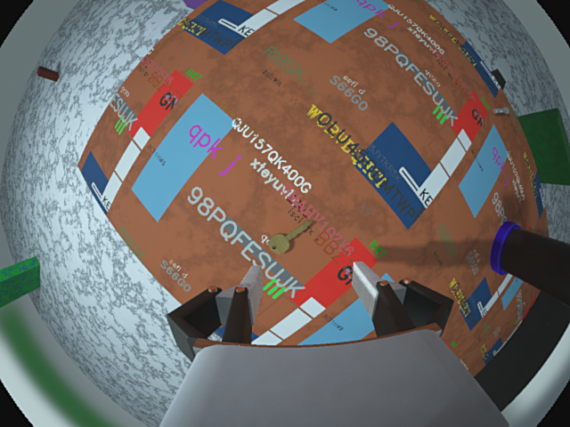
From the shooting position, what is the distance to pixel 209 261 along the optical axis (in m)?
0.21

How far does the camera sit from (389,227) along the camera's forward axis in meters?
0.20

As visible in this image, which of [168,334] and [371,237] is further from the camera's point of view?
[168,334]

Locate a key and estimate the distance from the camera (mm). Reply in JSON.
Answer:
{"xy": [284, 239], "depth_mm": 204}

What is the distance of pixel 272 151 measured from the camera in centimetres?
19.5

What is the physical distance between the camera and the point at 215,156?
0.20 metres

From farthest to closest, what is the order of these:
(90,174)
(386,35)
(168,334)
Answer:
(168,334), (90,174), (386,35)

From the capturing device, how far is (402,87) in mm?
178

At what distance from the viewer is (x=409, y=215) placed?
19.9 cm

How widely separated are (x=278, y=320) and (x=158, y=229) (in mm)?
179

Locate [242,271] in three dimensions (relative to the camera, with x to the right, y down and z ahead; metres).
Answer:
(-0.046, 0.064, 0.214)

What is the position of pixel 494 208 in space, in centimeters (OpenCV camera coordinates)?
(31.5, -0.7, 19.2)

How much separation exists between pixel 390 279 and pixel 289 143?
190 mm

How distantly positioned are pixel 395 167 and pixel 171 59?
0.30 metres

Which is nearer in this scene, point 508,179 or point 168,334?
point 508,179

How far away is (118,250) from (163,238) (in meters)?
1.26

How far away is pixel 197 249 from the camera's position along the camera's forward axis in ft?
0.70

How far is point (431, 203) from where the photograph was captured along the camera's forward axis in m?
0.20
